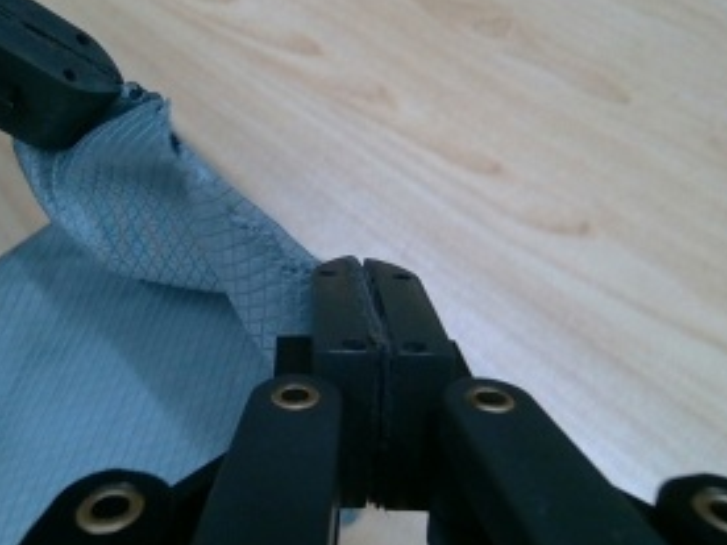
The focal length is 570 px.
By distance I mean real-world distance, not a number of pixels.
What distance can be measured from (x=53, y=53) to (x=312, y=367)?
0.091 meters

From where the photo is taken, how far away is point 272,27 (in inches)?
8.90

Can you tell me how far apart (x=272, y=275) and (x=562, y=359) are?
9.3 centimetres

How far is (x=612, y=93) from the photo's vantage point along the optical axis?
8.37 inches

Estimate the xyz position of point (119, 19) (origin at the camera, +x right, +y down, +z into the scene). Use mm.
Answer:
(-99, -103, 227)

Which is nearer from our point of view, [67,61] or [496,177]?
[67,61]

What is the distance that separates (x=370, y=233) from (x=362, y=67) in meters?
0.076

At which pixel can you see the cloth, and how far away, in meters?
[19, 419], 0.135 meters

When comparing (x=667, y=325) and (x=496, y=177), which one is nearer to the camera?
(x=667, y=325)

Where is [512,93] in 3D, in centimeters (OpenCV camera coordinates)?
(5.2, -6.4, 21.1)

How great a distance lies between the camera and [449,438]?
69 millimetres

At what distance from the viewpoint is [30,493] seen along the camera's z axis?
121 mm

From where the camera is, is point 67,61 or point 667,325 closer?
point 67,61

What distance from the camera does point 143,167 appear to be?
12.3 cm

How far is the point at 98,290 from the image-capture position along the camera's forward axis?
159mm

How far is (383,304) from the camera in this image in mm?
87

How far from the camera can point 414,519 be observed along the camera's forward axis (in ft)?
0.440

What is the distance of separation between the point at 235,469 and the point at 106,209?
9.9 cm
